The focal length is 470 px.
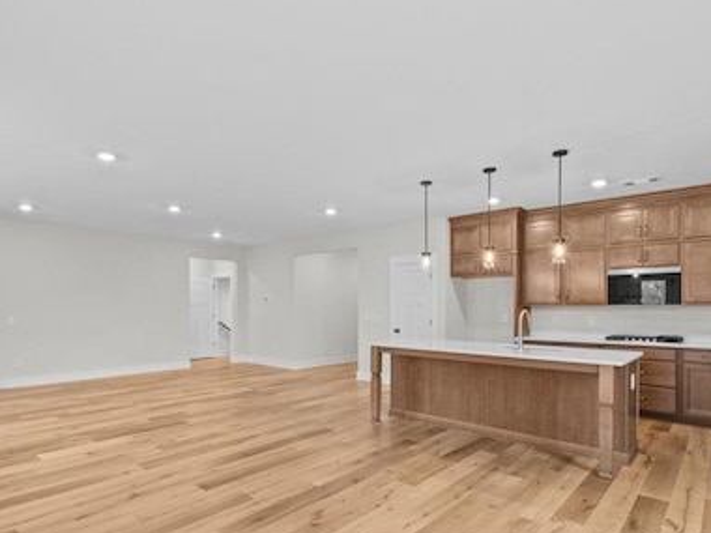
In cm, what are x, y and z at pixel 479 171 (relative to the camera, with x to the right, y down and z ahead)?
(119, -89, 471)

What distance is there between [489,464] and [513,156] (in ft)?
8.61

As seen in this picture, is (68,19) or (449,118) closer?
(68,19)

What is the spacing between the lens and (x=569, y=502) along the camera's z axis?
9.71 feet

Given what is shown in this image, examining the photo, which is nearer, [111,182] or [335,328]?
[111,182]

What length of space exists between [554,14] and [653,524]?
2.79m

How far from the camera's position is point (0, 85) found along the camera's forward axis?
2899mm

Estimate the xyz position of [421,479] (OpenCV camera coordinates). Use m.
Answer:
(0.48, 1.56, 3.30)

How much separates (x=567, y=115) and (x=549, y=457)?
267 centimetres

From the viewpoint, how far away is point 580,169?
15.4 ft

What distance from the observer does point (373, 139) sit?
3866 millimetres

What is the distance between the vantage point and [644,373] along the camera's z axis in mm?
5204

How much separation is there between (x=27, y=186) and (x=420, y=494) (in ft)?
17.2

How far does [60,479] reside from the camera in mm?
3230

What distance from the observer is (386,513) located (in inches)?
108

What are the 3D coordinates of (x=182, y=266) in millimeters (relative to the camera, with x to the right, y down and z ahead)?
(-3457, 51, 9341)

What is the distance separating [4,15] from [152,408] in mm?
4465

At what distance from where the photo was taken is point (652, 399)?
16.7 feet

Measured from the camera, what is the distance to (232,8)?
2.23m

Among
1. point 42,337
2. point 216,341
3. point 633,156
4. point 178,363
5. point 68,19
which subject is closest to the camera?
point 68,19

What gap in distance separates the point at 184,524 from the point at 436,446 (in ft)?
7.62

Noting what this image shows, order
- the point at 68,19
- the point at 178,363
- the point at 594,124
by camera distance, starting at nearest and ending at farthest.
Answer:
1. the point at 68,19
2. the point at 594,124
3. the point at 178,363

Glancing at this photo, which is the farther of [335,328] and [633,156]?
[335,328]
